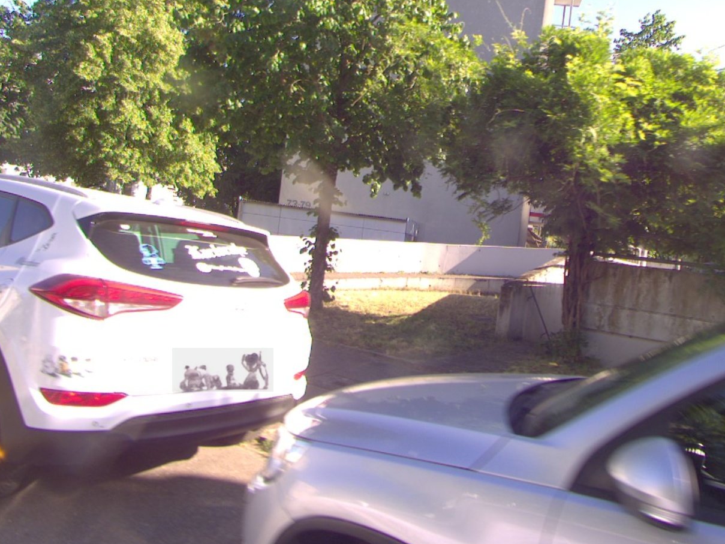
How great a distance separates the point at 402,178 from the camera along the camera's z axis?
1030 centimetres

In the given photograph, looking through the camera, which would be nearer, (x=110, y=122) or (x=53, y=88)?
(x=110, y=122)

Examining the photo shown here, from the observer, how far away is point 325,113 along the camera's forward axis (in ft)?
30.6

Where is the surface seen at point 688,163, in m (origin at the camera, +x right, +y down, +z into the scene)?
(3.95, -1.27, 6.68)

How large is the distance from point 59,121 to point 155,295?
688 inches

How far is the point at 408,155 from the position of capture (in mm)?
9548

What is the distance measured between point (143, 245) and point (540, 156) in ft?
18.6

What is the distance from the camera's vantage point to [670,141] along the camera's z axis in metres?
6.53

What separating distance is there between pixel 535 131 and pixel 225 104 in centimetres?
429

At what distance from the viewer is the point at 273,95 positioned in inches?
403

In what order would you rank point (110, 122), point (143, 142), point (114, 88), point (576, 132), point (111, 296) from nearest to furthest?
point (111, 296), point (576, 132), point (110, 122), point (143, 142), point (114, 88)

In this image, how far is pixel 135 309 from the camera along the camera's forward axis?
10.2 feet

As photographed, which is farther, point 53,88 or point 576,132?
point 53,88

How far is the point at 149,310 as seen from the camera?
3.13 meters

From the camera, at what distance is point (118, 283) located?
3080mm

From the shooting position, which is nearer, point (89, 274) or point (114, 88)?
point (89, 274)

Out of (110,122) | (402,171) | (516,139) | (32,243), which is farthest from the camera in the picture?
(110,122)

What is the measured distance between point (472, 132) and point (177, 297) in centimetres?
601

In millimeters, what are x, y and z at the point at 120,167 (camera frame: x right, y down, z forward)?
(-7141, -3043, 18978)

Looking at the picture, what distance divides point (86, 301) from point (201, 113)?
639 cm

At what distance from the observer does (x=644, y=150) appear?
22.6 ft

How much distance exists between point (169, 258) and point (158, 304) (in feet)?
0.75

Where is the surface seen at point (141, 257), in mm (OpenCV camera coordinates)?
(-1078, -71, 3138)
